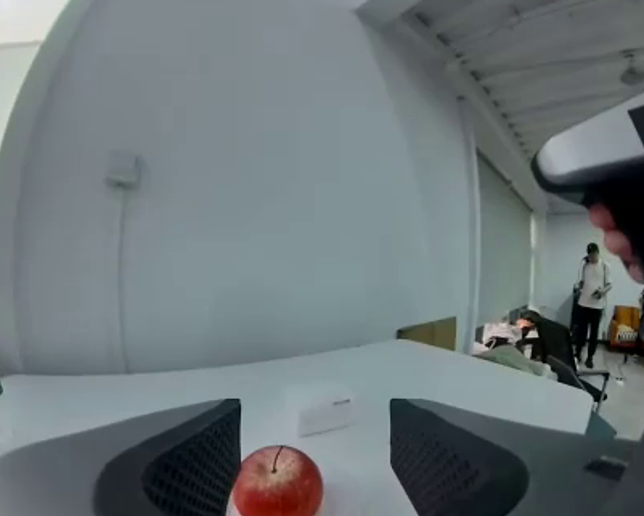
Input: So is the spot at pixel <354, 61> further from the camera than 70 centimeters, would you say? (Y/N)
Output: Y.
Input: Which is the far one, the apple near <278, 489> or the spot at pixel <456, 137>?
Output: spot at pixel <456, 137>
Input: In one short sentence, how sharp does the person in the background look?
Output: The person in the background looks a little blurry and lacks fine detail.
Input: How much deeper does the spot at pixel <511, 274> sit in the image than the spot at pixel <383, 301>? Use centimetres. Digits only.
Output: 187.6
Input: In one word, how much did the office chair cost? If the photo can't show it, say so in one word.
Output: Unknown
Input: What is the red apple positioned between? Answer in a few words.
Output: The two gripper fingers
Input: what depth is the spot at pixel <264, 401> at
Use centimetres. Digits only.
Output: 38.1
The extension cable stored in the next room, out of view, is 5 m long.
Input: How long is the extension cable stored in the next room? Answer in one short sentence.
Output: The extension cable is 5 m long.
